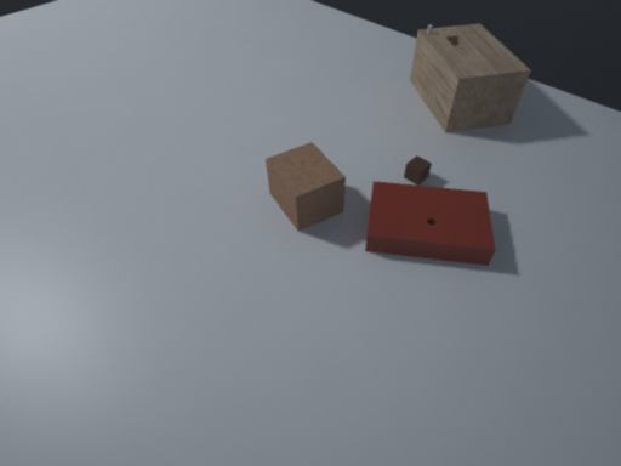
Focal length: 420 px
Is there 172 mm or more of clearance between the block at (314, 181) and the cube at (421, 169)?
Nope
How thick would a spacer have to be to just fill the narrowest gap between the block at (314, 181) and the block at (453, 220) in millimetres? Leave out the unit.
28
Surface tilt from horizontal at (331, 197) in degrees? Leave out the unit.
90
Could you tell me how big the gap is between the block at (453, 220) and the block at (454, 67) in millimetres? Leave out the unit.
137
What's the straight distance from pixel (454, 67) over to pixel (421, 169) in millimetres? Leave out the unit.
148
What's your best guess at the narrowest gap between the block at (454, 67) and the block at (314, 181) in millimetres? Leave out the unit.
193
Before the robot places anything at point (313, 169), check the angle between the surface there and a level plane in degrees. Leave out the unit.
0
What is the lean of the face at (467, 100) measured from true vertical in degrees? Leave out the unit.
0
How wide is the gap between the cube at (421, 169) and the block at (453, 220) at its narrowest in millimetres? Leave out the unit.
26
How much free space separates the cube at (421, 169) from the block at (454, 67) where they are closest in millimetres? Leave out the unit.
90
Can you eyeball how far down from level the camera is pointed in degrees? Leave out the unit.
48
